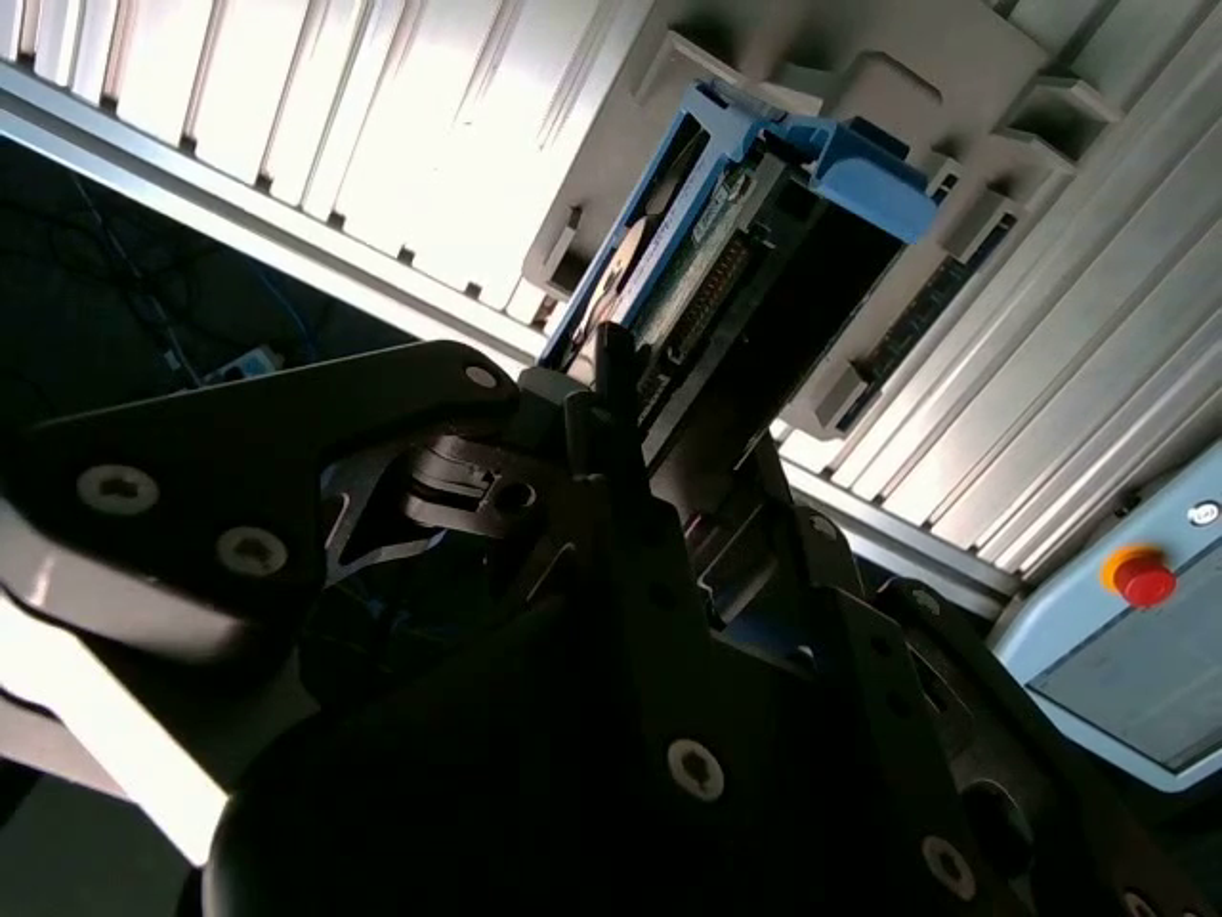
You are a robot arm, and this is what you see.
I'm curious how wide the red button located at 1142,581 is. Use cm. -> About 3.0 cm.
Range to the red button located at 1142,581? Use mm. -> Looks like 436 mm.
